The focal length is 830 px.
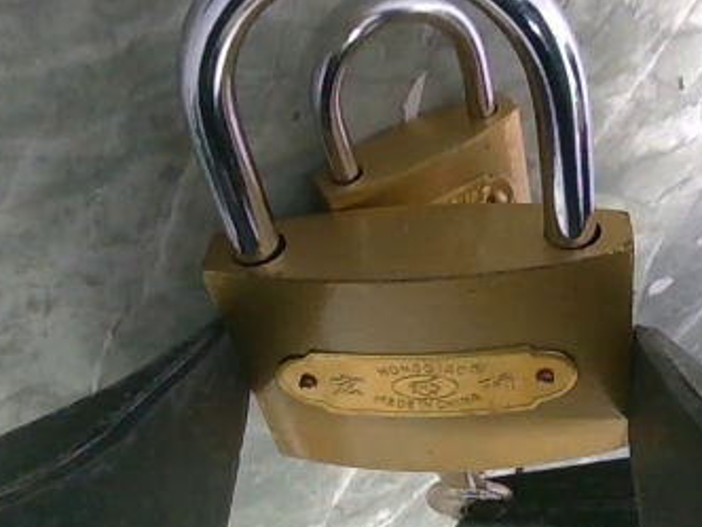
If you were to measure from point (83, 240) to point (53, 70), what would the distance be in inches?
1.10

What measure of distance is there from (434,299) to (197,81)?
46 millimetres

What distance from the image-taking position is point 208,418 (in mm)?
124

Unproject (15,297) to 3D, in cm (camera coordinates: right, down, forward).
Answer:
(-5.1, 0.5, 13.5)

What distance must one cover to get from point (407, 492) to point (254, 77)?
12.3 centimetres

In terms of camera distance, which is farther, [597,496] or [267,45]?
[597,496]

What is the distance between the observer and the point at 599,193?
0.578ft

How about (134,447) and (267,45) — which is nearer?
(134,447)

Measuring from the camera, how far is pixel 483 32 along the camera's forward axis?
137 millimetres

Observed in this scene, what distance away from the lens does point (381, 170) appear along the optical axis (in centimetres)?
13.7

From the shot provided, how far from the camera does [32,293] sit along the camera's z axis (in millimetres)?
136

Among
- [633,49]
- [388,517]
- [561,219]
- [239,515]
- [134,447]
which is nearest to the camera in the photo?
[134,447]

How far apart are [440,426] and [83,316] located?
0.202ft

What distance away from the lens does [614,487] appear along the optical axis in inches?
6.49

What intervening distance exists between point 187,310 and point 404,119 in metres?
0.050

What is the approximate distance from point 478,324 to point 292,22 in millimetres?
54

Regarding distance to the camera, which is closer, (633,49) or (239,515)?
(633,49)

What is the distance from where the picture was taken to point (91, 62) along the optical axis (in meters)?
0.118

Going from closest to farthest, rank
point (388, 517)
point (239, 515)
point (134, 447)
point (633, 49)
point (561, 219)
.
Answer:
point (134, 447), point (561, 219), point (633, 49), point (239, 515), point (388, 517)

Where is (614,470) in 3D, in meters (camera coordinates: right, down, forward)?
(0.055, 0.043, 0.167)

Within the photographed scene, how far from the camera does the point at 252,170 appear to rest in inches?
4.88

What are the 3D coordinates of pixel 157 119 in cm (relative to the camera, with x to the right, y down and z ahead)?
(-2.8, -2.1, 12.7)

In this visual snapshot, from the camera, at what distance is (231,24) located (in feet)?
0.348
